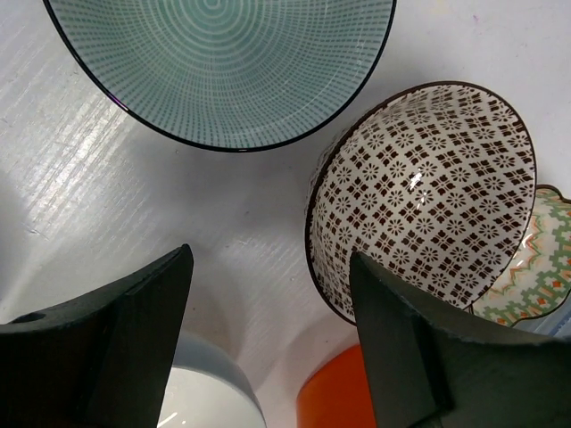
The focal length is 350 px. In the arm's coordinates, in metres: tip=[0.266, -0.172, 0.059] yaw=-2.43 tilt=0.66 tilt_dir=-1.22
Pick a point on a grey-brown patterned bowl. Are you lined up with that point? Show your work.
Grey-brown patterned bowl: pixel (419, 187)
Going straight down, the gripper lands at: (250, 224)
Offset right in the picture ≈ 0.090 m
Offset up in the picture ≈ 0.022 m
Picture right, in the arm's axes = (cos(yaw), sin(yaw)) = (cos(-2.43), sin(-2.43)) = (-0.757, -0.653)
Picture up, in the arm's axes = (-sin(yaw), cos(yaw)) = (0.653, -0.757)
Move = offset right · picture right + offset up · picture up = 0.090 · (-0.757, -0.653) + 0.022 · (0.653, -0.757) = (-0.054, -0.075) m
New position = tip + move = (0.266, -0.172) + (-0.054, -0.075) = (0.212, -0.247) m
Distance to move = √((-0.054)² + (-0.075)²) = 0.092 m
Lined up (within 0.02 m)? 0.092 ≥ 0.02, so no
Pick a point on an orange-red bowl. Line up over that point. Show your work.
Orange-red bowl: pixel (330, 392)
Going straight down, the gripper lands at: (250, 224)
Offset right in the picture ≈ 0.044 m
Offset up in the picture ≈ -0.107 m
Picture right, in the arm's axes = (cos(yaw), sin(yaw)) = (cos(-2.43), sin(-2.43)) = (-0.757, -0.653)
Picture up, in the arm's axes = (-sin(yaw), cos(yaw)) = (0.653, -0.757)
Move = offset right · picture right + offset up · picture up = 0.044 · (-0.757, -0.653) + (-0.107) · (0.653, -0.757) = (-0.103, 0.052) m
New position = tip + move = (0.266, -0.172) + (-0.103, 0.052) = (0.163, -0.120) m
Distance to move = √((-0.103)² + 0.052²) = 0.115 m
Already lined up (within 0.02 m)? 0.115 ≥ 0.02, so no
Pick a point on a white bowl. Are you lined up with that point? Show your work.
White bowl: pixel (206, 396)
Going straight down, the gripper lands at: (250, 224)
Offset right in the picture ≈ -0.031 m
Offset up in the picture ≈ -0.063 m
Picture right, in the arm's axes = (cos(yaw), sin(yaw)) = (cos(-2.43), sin(-2.43)) = (-0.757, -0.653)
Picture up, in the arm's axes = (-sin(yaw), cos(yaw)) = (0.653, -0.757)
Move = offset right · picture right + offset up · picture up = -0.031 · (-0.757, -0.653) + (-0.063) · (0.653, -0.757) = (-0.018, 0.068) m
New position = tip + move = (0.266, -0.172) + (-0.018, 0.068) = (0.248, -0.104) m
Distance to move = √((-0.018)² + 0.068²) = 0.070 m
Lined up (within 0.02 m)? 0.070 ≥ 0.02, so no
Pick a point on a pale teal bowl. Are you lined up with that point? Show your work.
Pale teal bowl: pixel (224, 62)
Going straight down, the gripper lands at: (250, 224)
Offset right in the picture ≈ -0.015 m
Offset up in the picture ≈ 0.080 m
Picture right, in the arm's axes = (cos(yaw), sin(yaw)) = (cos(-2.43), sin(-2.43)) = (-0.757, -0.653)
Picture up, in the arm's axes = (-sin(yaw), cos(yaw)) = (0.653, -0.757)
Move = offset right · picture right + offset up · picture up = -0.015 · (-0.757, -0.653) + 0.080 · (0.653, -0.757) = (0.064, -0.051) m
New position = tip + move = (0.266, -0.172) + (0.064, -0.051) = (0.330, -0.223) m
Distance to move = √(0.064² + (-0.051)²) = 0.082 m
Lined up (within 0.02 m)? 0.082 ≥ 0.02, so no
